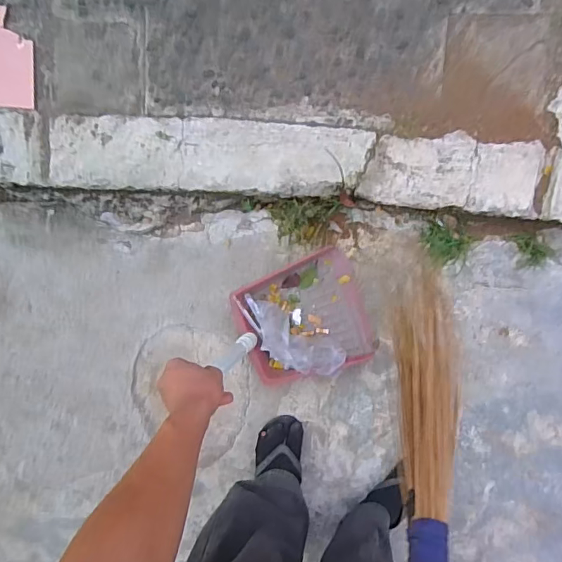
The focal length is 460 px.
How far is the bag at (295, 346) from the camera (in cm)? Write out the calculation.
Edge pixels: (245, 297), (338, 370)
Actual size: about 26.4 cm
Size in pixels = sqrt((338 - 245)^2 + (370 - 297)^2) = 118 px
Depth = focal length * actual size / size in pixels = 460 * 26.4 / 118 = 102.9 cm
